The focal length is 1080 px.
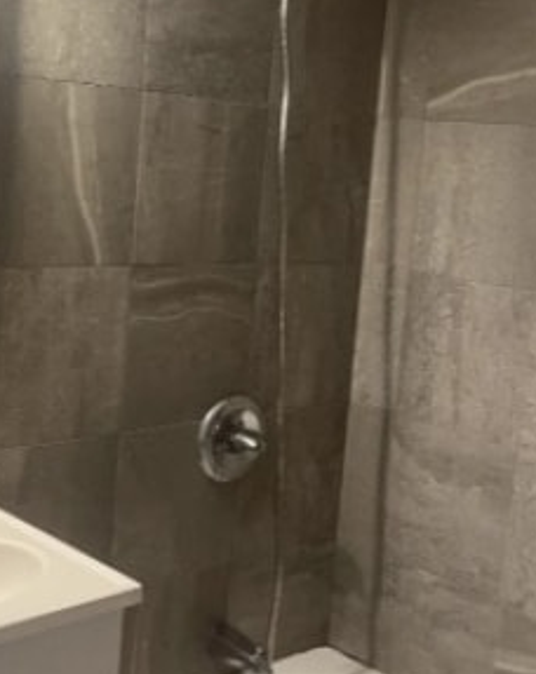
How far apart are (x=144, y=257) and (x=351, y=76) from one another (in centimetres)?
64

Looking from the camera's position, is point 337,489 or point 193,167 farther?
point 337,489

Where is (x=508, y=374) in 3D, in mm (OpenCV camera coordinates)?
(479, 74, 2148)

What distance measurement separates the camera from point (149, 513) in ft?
6.89

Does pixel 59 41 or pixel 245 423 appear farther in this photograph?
pixel 245 423

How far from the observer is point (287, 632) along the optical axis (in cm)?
245

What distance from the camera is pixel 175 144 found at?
6.44 ft

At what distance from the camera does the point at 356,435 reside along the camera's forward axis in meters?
2.44

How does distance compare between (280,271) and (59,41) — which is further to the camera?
(280,271)

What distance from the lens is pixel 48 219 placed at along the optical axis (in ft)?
5.99

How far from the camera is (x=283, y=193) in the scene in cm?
215

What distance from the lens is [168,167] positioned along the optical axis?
6.43 ft

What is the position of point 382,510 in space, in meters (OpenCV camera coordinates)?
(0.25, 0.38, 2.41)

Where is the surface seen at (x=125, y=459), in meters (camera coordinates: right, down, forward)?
(-0.27, 0.23, 2.04)

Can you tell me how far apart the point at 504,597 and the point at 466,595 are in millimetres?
91

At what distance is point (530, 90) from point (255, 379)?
2.61ft

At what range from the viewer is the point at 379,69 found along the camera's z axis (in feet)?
7.56

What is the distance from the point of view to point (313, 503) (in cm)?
242

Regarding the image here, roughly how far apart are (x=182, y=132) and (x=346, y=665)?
49.5 inches

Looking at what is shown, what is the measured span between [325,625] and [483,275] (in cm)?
92

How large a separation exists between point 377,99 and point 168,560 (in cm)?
106
